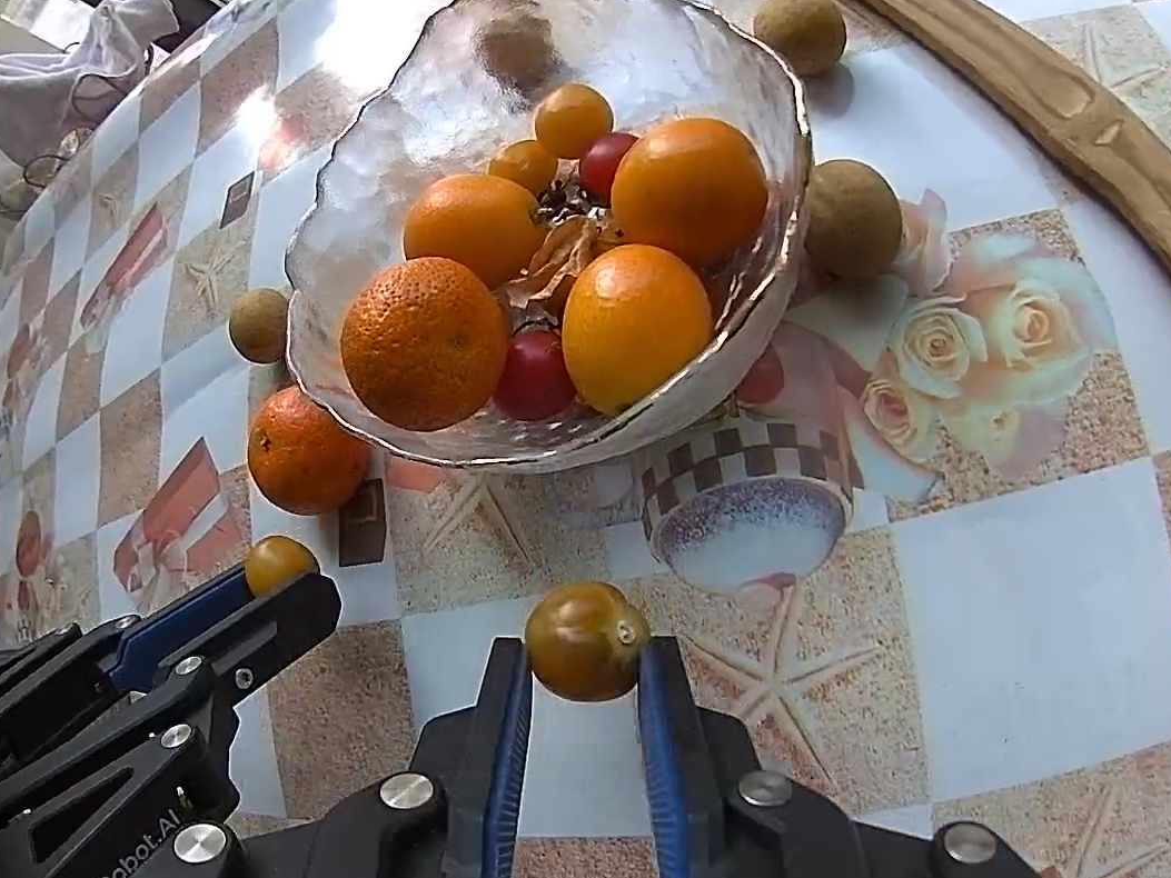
Someone told to hand over the left one of the red tomato at (x=606, y=153) and the orange at (x=420, y=343), as seen in this photo, gives the red tomato at (x=606, y=153). Was that wrong?
A) no
B) yes
Answer:
B
Suppose the orange at (x=420, y=343) and the red tomato at (x=606, y=153) swapped positions. From the camera's view, which side of the orange at (x=420, y=343) would the red tomato at (x=606, y=153) sit on, left or right?
A) left
B) right
Answer:
A
In top-left-origin pixel coordinates, would checking whether the y of the orange at (x=420, y=343) exceeds the y of the red tomato at (x=606, y=153) return true?
A) no
B) yes
Answer:
B
